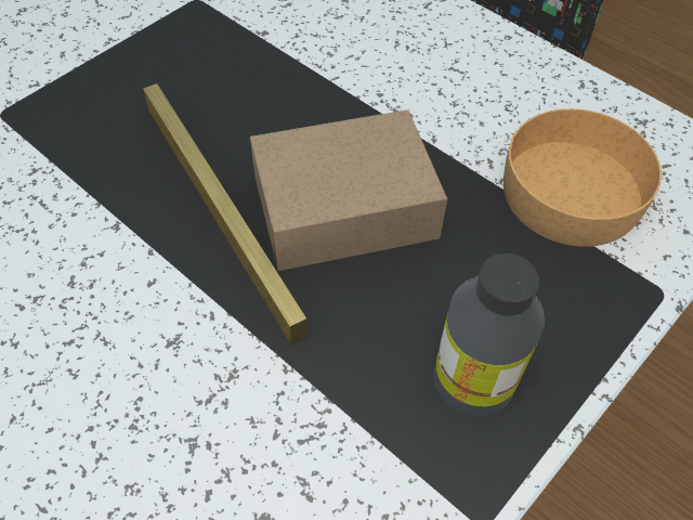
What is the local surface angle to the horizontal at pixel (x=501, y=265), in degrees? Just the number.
0
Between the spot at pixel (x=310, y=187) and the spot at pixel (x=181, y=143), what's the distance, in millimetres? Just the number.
118
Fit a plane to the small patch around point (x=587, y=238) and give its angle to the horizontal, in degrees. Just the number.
84
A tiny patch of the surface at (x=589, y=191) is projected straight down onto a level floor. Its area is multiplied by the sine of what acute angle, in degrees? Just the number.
90
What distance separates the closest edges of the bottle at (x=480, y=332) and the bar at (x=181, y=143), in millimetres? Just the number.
85
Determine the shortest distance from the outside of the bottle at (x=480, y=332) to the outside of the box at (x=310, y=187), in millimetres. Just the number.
85
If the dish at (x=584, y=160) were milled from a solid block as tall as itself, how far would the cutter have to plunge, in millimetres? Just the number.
32
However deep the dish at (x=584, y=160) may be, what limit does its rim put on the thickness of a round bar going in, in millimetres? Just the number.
106
